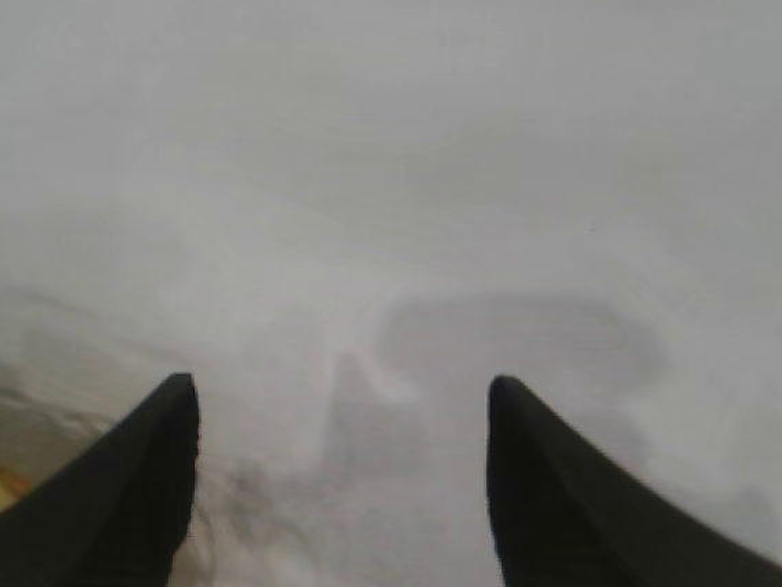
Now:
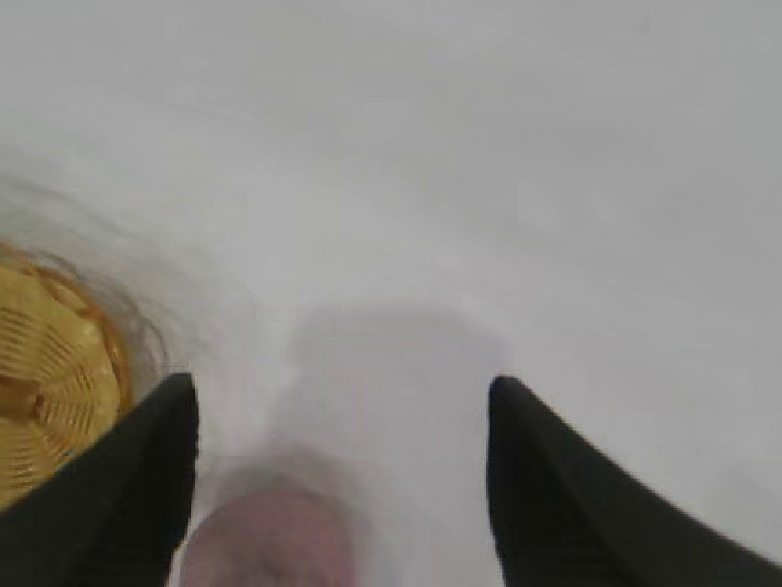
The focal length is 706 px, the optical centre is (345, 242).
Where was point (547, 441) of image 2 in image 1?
on the gripper
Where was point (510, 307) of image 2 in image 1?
[620, 378]
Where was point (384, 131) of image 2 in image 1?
[416, 179]
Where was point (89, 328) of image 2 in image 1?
hidden
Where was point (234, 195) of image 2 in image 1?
[245, 292]
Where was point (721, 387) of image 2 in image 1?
out of view
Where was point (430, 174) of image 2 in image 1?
[482, 222]
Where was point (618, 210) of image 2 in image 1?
[742, 224]
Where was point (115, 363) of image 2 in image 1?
hidden
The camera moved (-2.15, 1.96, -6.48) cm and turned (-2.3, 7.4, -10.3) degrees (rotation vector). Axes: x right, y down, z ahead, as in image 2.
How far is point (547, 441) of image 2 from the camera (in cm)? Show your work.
Match in image 1: it moves with the camera, so can't triangulate
Depth by eye ≈ 9.8 cm
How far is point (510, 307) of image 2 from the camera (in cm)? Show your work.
Match in image 1: (620, 378)
Lens distortion: small
Without the rotation = (620, 378) rotated by (2.3, -7.4, 10.3) degrees = (494, 381)
Shift in y = 381 - 307 = 74 px
Pixels from centre = 381 - 242 = 139 px
Depth = (focal length · move down - pixels from centre · move ahead) / shift = (706 · 1.96 - 139 · (-6.48)) / 74 = (1383.76 - (-900.72)) / 74 = 2284.48 / 74 = 30.9 cm
